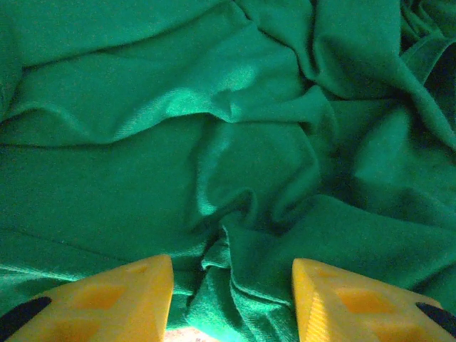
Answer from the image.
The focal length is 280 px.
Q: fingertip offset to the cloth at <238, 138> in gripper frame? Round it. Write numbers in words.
zero centimetres to the right, two centimetres up, seven centimetres forward
